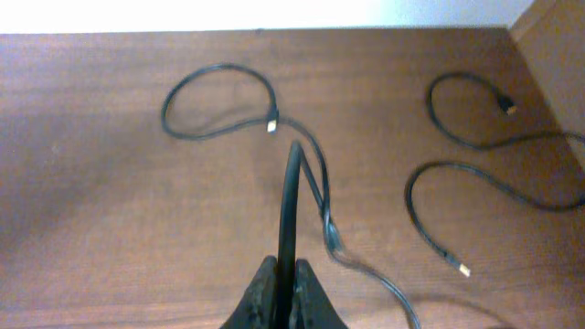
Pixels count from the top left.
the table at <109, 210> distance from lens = 13 inches
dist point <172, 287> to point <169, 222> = 3 inches
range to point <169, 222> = 13 inches
